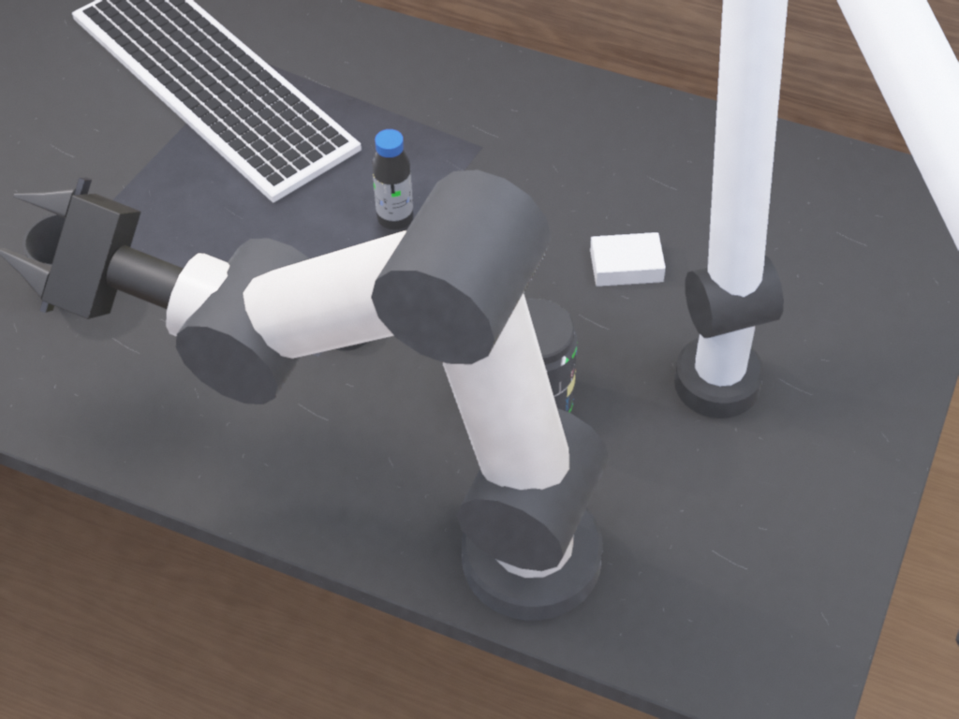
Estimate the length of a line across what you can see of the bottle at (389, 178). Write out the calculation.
Physical size ~ 4.0 cm
Endpoints: (374, 180), (410, 177)
Size in pixels = sqrt((410 - 374)**2 + (180 - 177)**2) = 36 px
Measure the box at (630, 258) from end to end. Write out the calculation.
Physical size ~ 7.8 cm
Endpoints: (592, 261), (662, 257)
Size in pixels = sqrt((662 - 592)**2 + (261 - 257)**2) = 70 px
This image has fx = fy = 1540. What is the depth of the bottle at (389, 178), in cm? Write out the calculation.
Depth = focal length * physical size / size in pixels = 1540 * 4.0 / 36 = 171.1 cm
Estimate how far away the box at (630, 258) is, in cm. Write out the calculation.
Depth = focal length * physical size / size in pixels = 1540 * 7.8 / 70 = 171.6 cm
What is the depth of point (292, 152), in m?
1.81
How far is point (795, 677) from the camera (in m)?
1.41
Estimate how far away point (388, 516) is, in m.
1.52
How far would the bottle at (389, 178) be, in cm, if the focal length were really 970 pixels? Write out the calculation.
Depth = focal length * physical size / size in pixels = 970 * 4.0 / 36 = 107.8 cm
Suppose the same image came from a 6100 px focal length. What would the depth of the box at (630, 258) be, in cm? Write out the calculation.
Depth = focal length * physical size / size in pixels = 6100 * 7.8 / 70 = 679.7 cm
